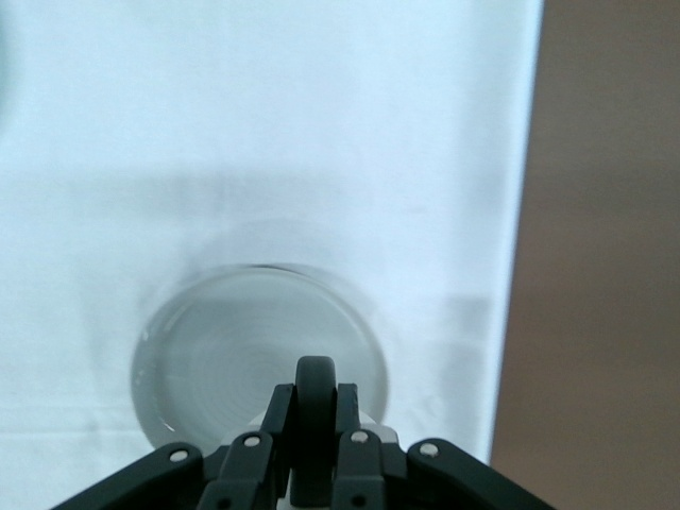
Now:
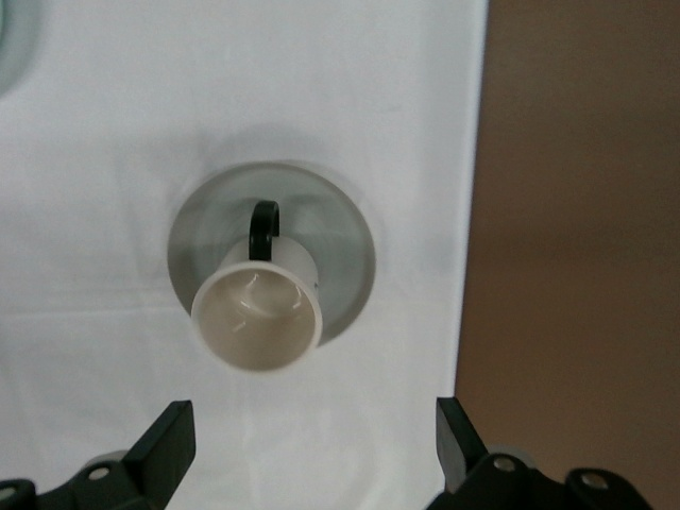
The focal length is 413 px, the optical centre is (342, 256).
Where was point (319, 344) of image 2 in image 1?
hidden
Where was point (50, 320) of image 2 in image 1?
out of view
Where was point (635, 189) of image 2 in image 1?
out of view
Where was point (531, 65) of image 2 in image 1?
[579, 168]
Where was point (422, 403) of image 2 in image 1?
out of view
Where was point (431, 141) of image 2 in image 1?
[460, 249]
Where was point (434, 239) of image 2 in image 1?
[459, 362]
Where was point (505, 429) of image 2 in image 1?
out of view
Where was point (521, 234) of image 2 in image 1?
[564, 359]
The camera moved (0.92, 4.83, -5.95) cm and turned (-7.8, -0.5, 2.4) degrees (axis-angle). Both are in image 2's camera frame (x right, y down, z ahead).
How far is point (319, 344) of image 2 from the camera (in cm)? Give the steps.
Same point in image 1: hidden, so can't triangulate
Estimated depth ~ 39.9 cm
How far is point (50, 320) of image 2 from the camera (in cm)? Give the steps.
Same point in image 1: out of view, so can't triangulate
Estimated depth ~ 38.8 cm
